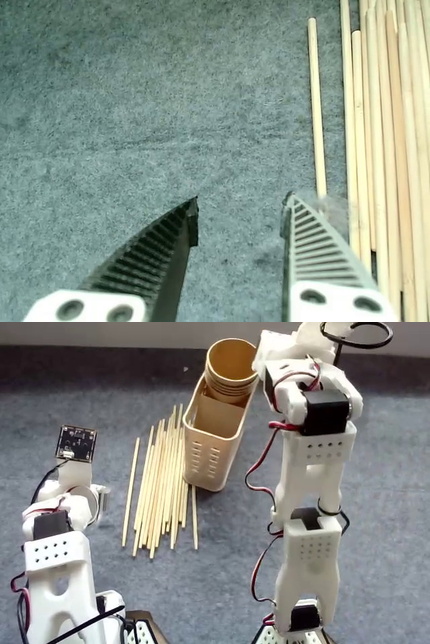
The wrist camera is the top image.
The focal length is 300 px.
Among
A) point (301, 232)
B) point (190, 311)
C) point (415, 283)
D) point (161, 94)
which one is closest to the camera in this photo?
point (301, 232)

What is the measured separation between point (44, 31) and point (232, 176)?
22.3cm

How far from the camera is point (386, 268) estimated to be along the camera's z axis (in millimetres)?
168

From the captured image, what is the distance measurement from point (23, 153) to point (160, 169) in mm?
127

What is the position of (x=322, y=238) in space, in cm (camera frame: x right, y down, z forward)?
(3.5, 2.5, 10.0)

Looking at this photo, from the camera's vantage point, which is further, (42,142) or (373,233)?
(42,142)

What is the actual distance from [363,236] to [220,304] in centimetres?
9.7

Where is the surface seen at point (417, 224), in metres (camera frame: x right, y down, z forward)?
(0.112, 0.035, 0.168)

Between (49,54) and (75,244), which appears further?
(49,54)

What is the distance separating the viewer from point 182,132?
0.224 meters

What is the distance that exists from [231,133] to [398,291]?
0.136 meters

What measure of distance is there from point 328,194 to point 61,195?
19.8cm

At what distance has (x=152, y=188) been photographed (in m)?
0.221

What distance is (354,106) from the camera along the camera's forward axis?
19.2 cm

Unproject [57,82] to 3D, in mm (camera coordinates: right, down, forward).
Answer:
(-135, -68, 262)

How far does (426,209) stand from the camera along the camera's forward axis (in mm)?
169

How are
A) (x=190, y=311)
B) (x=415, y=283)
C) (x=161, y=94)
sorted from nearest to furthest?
(x=415, y=283) → (x=190, y=311) → (x=161, y=94)

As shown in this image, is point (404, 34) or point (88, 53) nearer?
point (404, 34)

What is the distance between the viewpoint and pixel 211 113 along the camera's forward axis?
0.221 m

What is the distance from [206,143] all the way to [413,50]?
0.142 meters

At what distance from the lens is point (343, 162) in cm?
19.1

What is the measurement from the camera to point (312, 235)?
10.2cm

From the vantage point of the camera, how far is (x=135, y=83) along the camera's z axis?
9.53 inches
